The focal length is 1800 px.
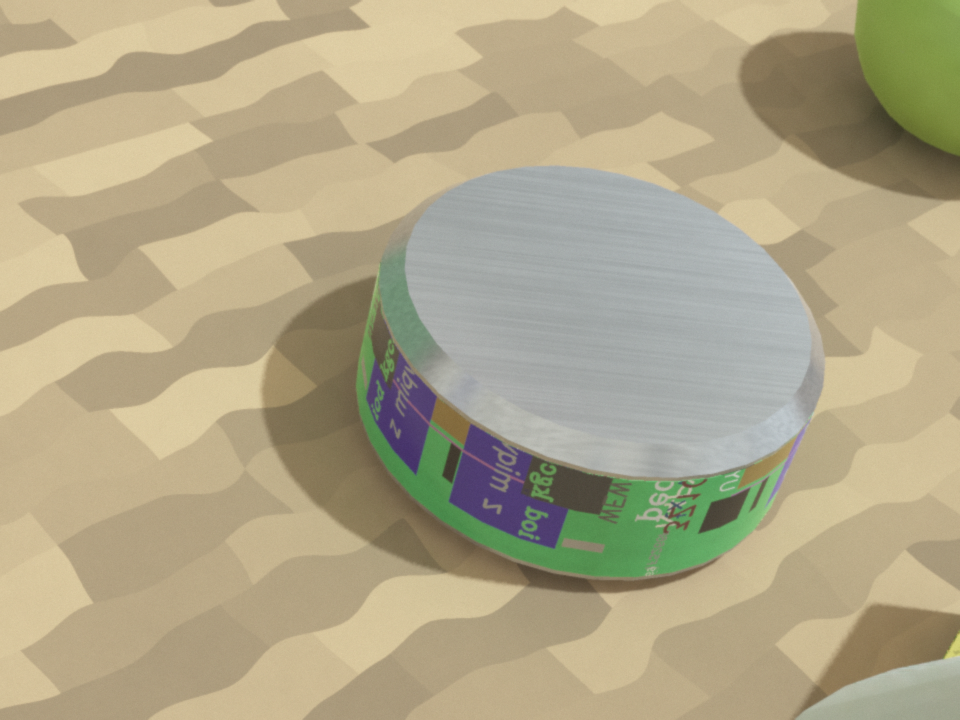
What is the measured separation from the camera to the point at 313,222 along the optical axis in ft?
1.265

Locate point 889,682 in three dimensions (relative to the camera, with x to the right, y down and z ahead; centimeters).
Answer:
(3.6, 2.8, 15.6)

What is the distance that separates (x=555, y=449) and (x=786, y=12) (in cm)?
23.4

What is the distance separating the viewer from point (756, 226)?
0.418 meters

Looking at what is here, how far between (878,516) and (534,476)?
8.5 centimetres

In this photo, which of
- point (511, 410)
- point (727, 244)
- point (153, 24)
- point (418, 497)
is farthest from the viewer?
point (153, 24)

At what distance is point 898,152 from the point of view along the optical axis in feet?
1.491

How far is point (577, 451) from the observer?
0.303 m

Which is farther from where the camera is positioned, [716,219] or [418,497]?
[716,219]

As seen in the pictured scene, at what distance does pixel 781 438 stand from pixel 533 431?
1.82 inches

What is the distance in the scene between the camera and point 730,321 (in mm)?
333

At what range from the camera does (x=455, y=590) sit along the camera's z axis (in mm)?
318

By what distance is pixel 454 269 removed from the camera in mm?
328

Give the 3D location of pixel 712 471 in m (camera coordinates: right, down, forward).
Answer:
(0.040, 0.019, 0.308)

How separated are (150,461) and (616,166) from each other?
14.9 centimetres

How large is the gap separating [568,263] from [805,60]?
0.559 feet

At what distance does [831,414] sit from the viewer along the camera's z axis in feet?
1.228

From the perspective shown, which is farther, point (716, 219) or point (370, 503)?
point (716, 219)

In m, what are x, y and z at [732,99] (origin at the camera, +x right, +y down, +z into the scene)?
(0.064, -0.066, 0.457)

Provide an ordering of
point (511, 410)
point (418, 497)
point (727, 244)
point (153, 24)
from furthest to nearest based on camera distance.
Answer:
point (153, 24), point (727, 244), point (418, 497), point (511, 410)

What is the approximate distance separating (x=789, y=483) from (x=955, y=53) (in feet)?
0.410

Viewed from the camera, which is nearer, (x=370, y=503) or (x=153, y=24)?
(x=370, y=503)

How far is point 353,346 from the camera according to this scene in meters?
0.359
